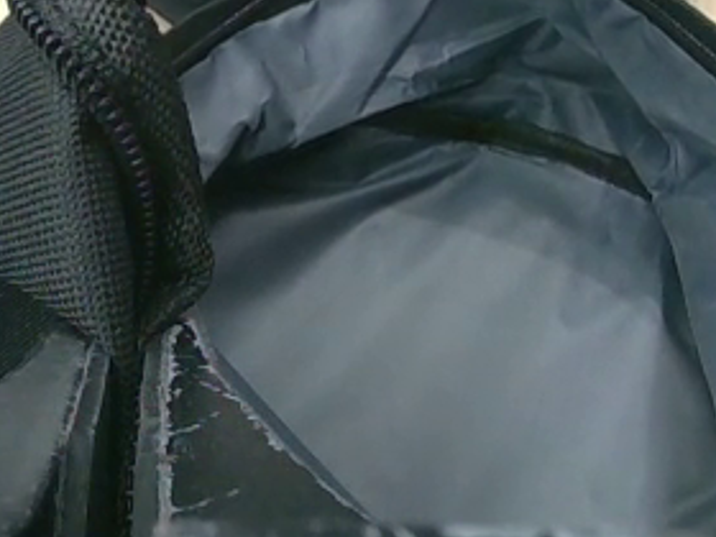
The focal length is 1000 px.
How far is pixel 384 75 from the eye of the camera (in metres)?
0.342

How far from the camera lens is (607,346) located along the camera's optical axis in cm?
35.2

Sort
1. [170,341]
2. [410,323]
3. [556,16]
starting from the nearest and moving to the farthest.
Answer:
[170,341] < [556,16] < [410,323]

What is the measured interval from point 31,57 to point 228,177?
9.63 inches

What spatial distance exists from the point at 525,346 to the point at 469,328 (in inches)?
0.78

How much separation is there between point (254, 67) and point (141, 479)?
0.259 metres

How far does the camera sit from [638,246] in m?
0.363

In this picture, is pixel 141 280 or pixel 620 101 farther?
pixel 620 101

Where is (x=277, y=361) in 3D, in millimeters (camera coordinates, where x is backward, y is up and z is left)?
(-366, -33, 30)

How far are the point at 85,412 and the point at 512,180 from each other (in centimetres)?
30.4

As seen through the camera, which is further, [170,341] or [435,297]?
[435,297]

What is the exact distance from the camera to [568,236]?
1.217ft

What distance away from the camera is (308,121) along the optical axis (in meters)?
0.343

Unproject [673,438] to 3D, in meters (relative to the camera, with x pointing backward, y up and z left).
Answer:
(-0.334, -0.051, -0.095)

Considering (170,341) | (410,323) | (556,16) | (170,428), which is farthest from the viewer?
(410,323)

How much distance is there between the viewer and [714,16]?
0.410 m

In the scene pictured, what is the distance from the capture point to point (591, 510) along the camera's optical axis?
1.088 ft

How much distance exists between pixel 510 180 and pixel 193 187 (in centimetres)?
27.0

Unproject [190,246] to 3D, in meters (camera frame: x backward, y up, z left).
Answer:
(-0.127, 0.003, 0.022)

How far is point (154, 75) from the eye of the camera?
0.393 feet

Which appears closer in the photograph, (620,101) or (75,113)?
(75,113)

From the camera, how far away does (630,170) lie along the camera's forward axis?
1.181 ft

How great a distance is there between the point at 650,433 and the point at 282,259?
137 mm
